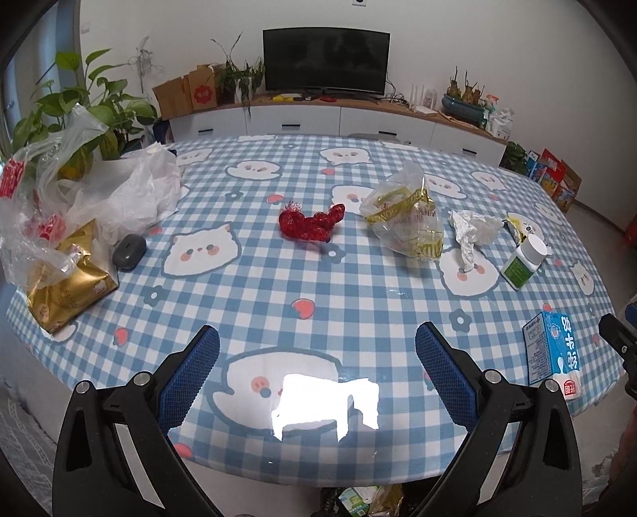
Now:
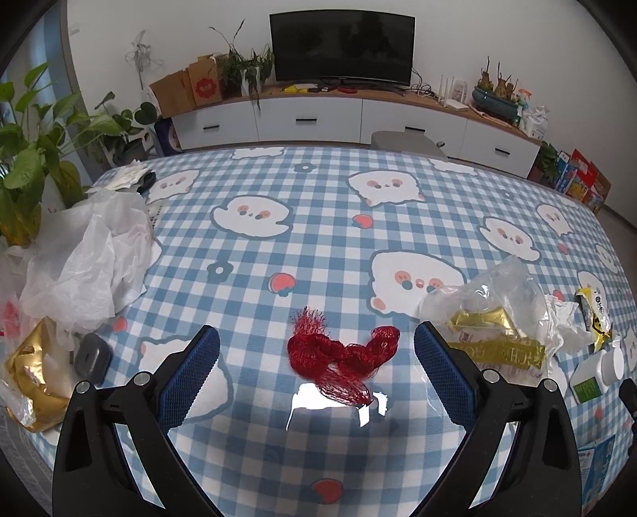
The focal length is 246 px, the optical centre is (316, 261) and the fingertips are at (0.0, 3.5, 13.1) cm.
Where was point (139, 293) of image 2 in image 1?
[173, 211]
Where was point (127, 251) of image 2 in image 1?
[165, 186]
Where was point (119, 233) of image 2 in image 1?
[157, 177]
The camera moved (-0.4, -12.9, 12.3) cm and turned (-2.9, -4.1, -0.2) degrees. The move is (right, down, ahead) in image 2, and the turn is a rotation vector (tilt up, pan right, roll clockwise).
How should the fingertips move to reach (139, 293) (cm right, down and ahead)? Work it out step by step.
Match in image 1: (173, 211)
Lens distortion: too large to triangulate
Depth ≈ 21.7 cm
Right of the camera ≈ -19.4 cm
Down from the camera ≈ 3.6 cm
From the fingertips = (right, down, depth) - fingertips = (-19.4, 3.6, 21.7) - (0.0, 3.5, 13.1) = (-19.4, 0.1, 8.6) cm
Is that point where the fingertips would close? no
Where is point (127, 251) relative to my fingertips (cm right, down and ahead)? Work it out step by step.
Match in image 1: (165, 186)
Lens distortion: too large to triangulate
Depth ≈ 22.0 cm
Right of the camera ≈ -21.7 cm
Down from the camera ≈ -1.1 cm
From the fingertips = (right, down, depth) - fingertips = (-21.7, -1.1, 22.0) - (0.0, 3.5, 13.1) = (-21.7, -4.6, 8.9) cm
Is that point where the fingertips would close? no
